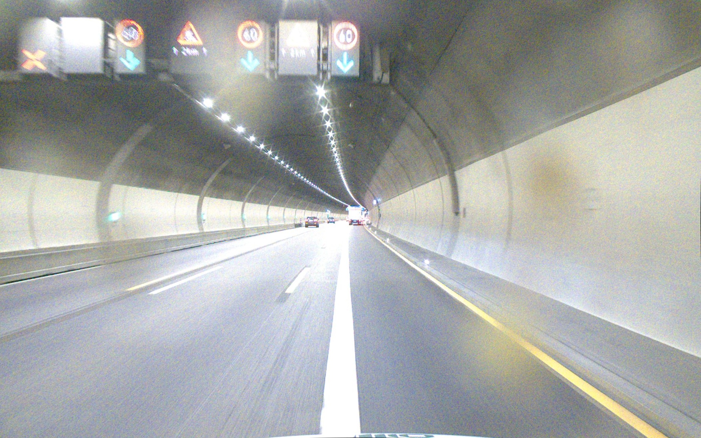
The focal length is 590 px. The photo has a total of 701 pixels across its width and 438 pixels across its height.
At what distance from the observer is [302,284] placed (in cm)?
1342

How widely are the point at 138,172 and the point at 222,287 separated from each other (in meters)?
24.0

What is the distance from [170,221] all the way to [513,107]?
34.4 meters

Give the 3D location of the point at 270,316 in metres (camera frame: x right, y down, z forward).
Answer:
(-1.33, 1.50, 9.16)

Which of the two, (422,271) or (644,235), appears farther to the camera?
(422,271)

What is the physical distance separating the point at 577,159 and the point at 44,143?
20.9 m

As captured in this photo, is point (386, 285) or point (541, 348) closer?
point (541, 348)

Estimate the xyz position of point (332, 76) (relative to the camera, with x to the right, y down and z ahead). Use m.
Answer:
(-0.68, -3.78, 16.83)

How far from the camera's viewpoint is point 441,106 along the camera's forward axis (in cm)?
1821

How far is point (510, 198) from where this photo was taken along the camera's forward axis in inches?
573

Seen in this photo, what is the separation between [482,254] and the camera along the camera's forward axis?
1663 cm

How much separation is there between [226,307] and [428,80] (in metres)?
9.84

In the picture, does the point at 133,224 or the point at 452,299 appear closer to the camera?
the point at 452,299

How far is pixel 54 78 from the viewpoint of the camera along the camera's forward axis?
16827 millimetres

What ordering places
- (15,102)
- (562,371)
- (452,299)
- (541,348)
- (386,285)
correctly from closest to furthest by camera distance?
(562,371), (541,348), (452,299), (386,285), (15,102)

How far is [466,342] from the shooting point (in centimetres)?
737

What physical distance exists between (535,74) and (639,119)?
3115 mm

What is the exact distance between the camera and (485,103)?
14253 millimetres

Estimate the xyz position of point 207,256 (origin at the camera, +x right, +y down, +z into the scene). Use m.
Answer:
(-5.75, 1.51, 22.74)

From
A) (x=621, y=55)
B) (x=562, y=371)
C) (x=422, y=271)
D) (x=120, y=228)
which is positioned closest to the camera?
(x=562, y=371)

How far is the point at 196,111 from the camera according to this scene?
110ft

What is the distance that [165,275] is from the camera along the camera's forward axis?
50.5 feet

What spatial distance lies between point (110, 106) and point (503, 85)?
19.1 m
